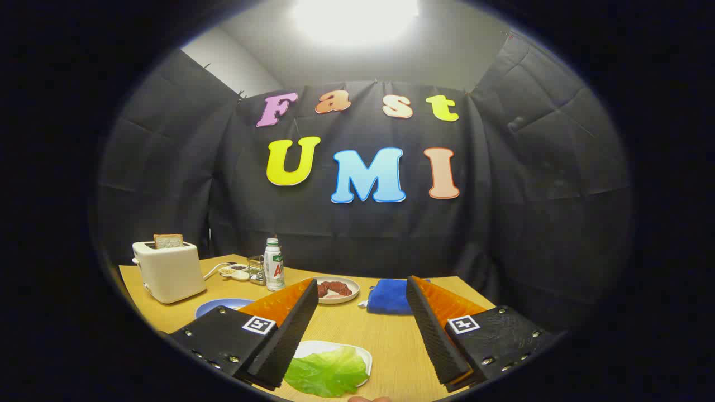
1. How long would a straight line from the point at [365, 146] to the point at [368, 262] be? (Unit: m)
Close to 0.52 m.
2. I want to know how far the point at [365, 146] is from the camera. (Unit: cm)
Roughly 69 cm from the viewpoint.
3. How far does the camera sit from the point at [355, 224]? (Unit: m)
Its depth is about 0.69 m.
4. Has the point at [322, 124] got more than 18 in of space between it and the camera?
Yes.
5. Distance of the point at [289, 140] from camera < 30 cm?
No.
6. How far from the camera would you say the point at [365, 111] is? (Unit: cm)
64 cm.
